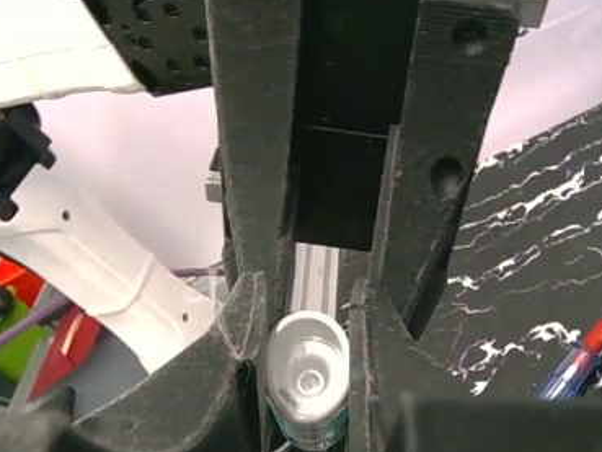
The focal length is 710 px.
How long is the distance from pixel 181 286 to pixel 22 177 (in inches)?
6.08

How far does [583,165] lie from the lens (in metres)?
0.646

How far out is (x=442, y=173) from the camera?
6.53 inches

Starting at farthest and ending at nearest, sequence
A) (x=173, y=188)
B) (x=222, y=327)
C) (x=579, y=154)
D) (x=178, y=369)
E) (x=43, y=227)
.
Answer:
(x=173, y=188) > (x=579, y=154) > (x=43, y=227) > (x=222, y=327) > (x=178, y=369)

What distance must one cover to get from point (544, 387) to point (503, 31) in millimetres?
403

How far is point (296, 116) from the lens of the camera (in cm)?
17.5

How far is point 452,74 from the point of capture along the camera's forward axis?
0.155 metres

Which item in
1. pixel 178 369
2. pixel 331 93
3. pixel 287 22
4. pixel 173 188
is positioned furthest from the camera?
pixel 173 188

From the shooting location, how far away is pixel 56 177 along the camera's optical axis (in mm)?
485

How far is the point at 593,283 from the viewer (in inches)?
21.73

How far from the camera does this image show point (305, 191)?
0.672 feet

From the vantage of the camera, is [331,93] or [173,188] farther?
[173,188]

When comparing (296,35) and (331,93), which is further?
(331,93)

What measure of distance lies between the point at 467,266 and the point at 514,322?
91mm

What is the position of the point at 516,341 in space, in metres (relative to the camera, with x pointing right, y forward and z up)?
(0.175, 0.563, -0.093)

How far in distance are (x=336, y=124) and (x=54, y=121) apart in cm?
71.4

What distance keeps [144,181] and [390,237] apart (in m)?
0.747

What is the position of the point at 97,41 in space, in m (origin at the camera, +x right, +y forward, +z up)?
(-0.086, 0.304, 0.078)

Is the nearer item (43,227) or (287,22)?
(287,22)

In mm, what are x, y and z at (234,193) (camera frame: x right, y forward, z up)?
(-16, 171, 8)

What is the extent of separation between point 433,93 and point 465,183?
0.075 ft

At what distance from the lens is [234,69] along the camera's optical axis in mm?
161

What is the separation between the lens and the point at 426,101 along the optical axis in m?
0.159
